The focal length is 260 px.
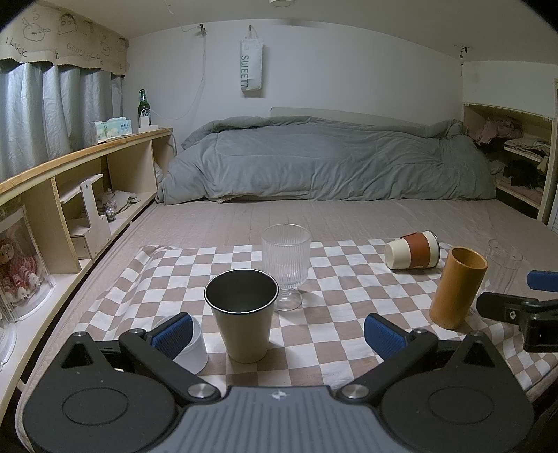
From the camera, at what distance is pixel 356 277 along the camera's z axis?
47.6 centimetres

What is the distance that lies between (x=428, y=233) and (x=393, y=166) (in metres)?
0.837

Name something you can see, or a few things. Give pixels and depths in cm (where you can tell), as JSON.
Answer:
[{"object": "small white cup", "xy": [190, 348]}, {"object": "grey duvet", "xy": [331, 160], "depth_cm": 110.9}, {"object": "grey metal cup", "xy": [241, 314], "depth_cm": 25.2}, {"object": "ribbed stemmed glass", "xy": [286, 265]}, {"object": "checkered cloth", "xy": [335, 279], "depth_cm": 47.3}, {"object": "rust-brown band", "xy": [413, 250]}]

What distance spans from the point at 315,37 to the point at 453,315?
151.0 centimetres

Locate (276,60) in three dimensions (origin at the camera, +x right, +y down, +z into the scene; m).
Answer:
(-0.011, -1.054, 1.136)

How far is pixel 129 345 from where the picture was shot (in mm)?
79

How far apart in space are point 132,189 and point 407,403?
129.0 centimetres

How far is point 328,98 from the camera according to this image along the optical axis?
1269 millimetres

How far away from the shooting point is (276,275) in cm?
37.2

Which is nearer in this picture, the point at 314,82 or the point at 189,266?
the point at 189,266

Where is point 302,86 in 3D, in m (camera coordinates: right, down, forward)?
(0.132, -0.927, 1.225)

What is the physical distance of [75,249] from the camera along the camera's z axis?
0.540 meters

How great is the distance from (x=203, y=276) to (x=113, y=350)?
0.401m

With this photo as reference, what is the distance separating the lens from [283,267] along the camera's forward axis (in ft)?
1.196

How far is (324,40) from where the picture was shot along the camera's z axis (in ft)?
3.568

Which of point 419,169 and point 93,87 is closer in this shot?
point 93,87

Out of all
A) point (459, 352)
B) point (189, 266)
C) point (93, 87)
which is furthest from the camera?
point (93, 87)

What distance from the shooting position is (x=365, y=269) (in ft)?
1.630
